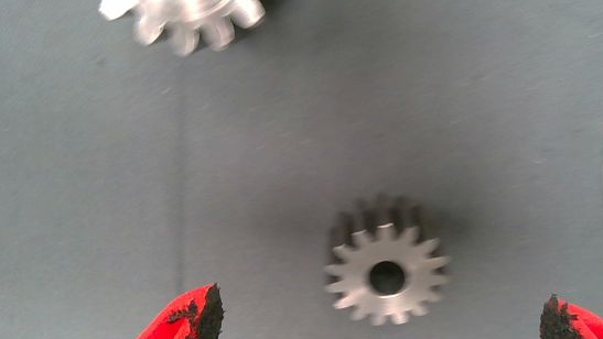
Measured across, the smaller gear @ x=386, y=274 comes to 0.04 metres.
